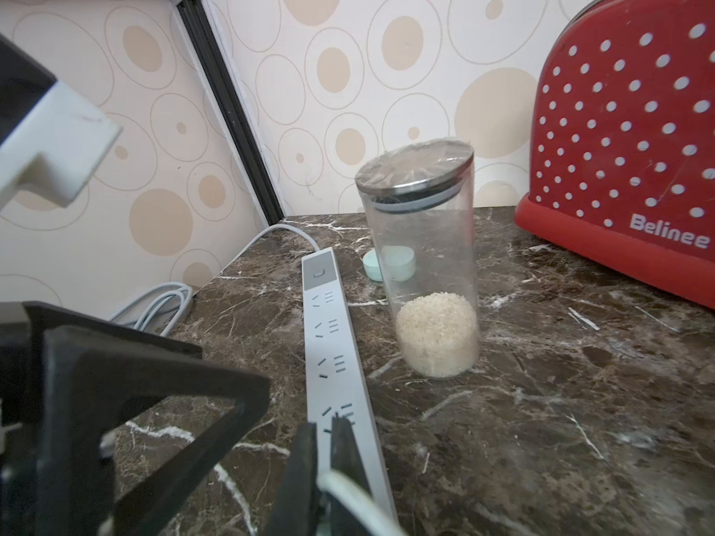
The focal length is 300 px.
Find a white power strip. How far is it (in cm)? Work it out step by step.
Position in the image: (333, 363)
Edges: (307, 397), (365, 383)
Apparent span = √((365 - 307)² + (397 - 383)²) = 60 px
True span ≈ 4.4 cm
Distance from the camera = focal length · true span / apparent span = 300 · 4.4 / 60 = 22.0 cm
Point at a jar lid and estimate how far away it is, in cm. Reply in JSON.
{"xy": [416, 168], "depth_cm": 16.6}
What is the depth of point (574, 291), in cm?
26.0
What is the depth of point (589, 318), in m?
0.24
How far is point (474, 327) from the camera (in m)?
0.22
